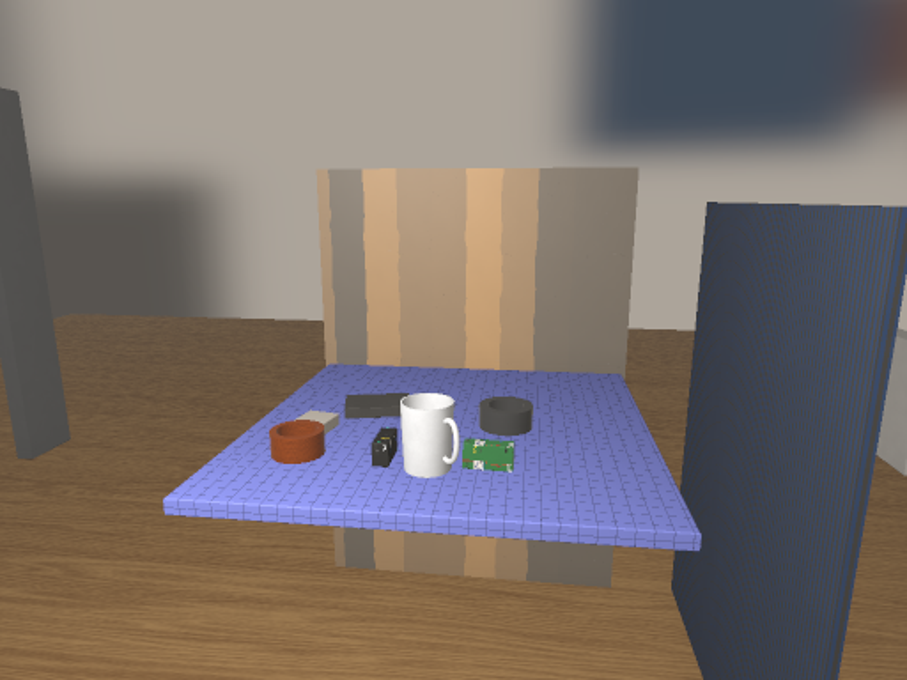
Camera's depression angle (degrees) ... 13 deg
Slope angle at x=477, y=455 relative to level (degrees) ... 90 deg
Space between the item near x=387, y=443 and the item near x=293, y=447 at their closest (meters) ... 0.103 m
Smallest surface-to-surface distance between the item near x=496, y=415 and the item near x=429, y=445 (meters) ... 0.157 m
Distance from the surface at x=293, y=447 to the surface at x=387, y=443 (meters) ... 0.172 m
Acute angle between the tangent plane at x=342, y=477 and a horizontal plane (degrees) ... 0 deg
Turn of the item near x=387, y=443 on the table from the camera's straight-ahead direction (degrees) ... 7 deg
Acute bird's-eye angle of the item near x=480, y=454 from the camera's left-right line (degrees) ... 10 deg
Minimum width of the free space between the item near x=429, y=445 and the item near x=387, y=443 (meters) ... 0.025 m
